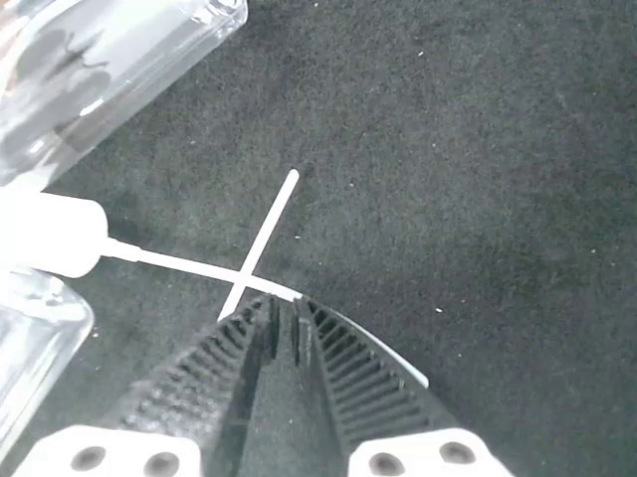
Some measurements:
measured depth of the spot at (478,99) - 147 millimetres
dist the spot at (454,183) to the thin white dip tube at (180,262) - 92 millimetres
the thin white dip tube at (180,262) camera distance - 147 millimetres
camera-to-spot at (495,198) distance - 144 millimetres
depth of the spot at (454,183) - 145 millimetres
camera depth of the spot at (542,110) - 145 millimetres
